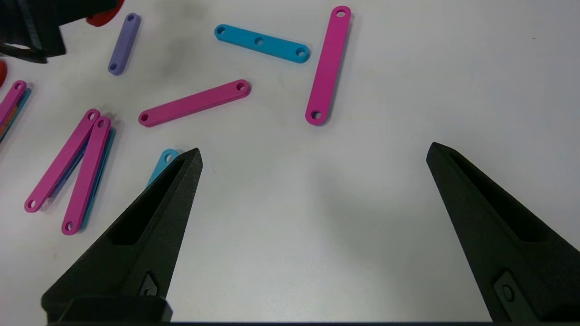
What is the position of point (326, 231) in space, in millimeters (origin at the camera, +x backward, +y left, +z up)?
(-247, -28, -54)

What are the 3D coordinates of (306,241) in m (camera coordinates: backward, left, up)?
(-0.248, -0.013, -0.063)

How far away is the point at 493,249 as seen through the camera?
0.081 m

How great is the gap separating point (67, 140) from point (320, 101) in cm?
30.2

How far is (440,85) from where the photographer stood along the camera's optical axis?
0.263 m

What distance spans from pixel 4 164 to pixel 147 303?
1.428ft

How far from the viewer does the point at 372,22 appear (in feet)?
0.974

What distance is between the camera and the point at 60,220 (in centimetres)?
31.4

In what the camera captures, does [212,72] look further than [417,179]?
Yes

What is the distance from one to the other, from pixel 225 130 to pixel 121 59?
0.175 metres

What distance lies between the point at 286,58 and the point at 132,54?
202 millimetres

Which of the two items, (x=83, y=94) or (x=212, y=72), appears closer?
(x=212, y=72)

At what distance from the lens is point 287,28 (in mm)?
318

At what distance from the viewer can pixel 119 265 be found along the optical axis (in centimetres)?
7.1

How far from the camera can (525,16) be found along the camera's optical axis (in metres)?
0.264

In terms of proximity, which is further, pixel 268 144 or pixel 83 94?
pixel 83 94

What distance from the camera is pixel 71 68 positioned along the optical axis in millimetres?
379

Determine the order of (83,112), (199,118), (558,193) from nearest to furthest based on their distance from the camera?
(558,193)
(199,118)
(83,112)

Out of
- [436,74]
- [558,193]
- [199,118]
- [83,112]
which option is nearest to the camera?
[558,193]

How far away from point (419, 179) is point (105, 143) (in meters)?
0.321

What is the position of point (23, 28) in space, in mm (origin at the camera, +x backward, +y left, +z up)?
(-200, 183, 94)

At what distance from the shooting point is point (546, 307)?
64 mm

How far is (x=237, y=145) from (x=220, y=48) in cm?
12.2
